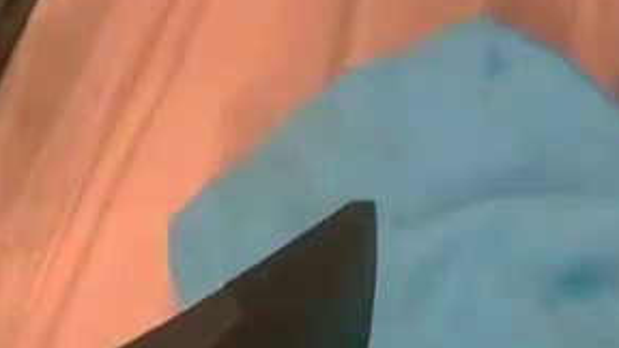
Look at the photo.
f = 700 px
**Quick check: how far is the spot at pixel column 338, row 323 from the spot at pixel column 153, row 33, in millimeters?**
It comes to 234mm.

**i need the depth for the spot at pixel column 338, row 323
Report lengths in millimeters.**
That's 83mm.

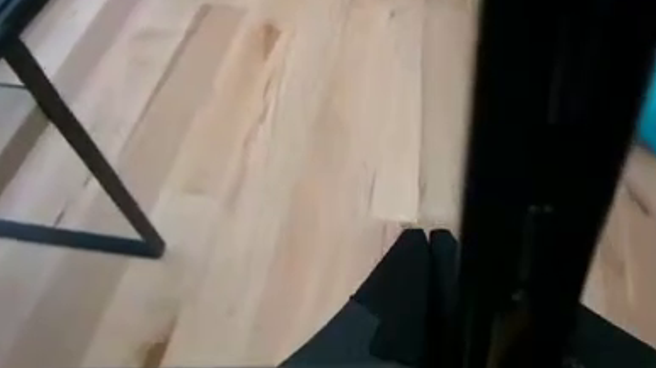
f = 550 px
**Quick check: how far is the spot at pixel column 439, row 168 from the spot at pixel column 90, row 121, in millimeters?**
It comes to 274mm.

**i need the depth for the spot at pixel column 243, row 180
Report lengths in millimeters.**
That's 405mm.

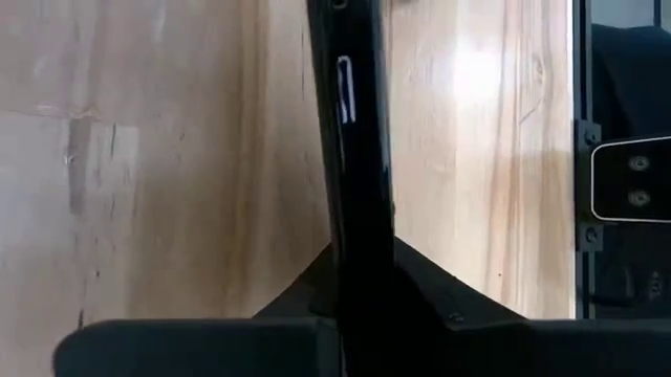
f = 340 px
**Quick check: how far is the spot at pixel column 267, row 133 from the spot at pixel column 6, row 147, in millimeters?**
It comes to 69mm.

**i need the depth for the spot at pixel column 539, row 178
Report lengths in millimeters.**
That's 173mm.

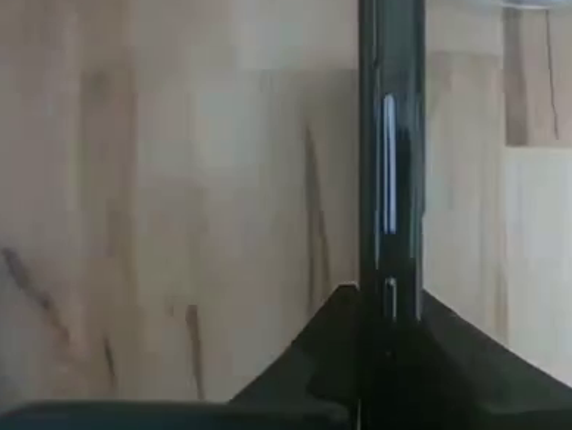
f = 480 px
**Quick check: how far is the spot at pixel column 166, row 121 from the spot at pixel column 399, row 267, in millimeters?**
It comes to 90mm.

**i need the depth for the spot at pixel column 399, row 267
Report lengths in millimeters.**
That's 77mm.

